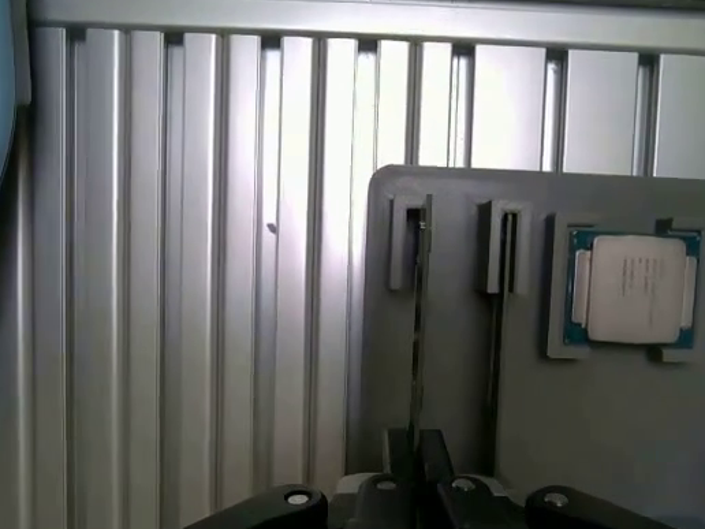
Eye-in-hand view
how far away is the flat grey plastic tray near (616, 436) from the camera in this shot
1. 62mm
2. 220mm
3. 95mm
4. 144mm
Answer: 2.
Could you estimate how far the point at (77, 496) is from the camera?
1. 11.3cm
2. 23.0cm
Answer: 2.
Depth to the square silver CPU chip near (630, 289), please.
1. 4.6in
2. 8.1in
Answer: 2.
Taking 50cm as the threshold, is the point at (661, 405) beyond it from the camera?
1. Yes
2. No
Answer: 2.
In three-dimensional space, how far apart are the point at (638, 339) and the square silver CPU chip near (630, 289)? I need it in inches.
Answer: 0.8in
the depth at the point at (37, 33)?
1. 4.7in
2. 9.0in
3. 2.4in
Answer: 2.
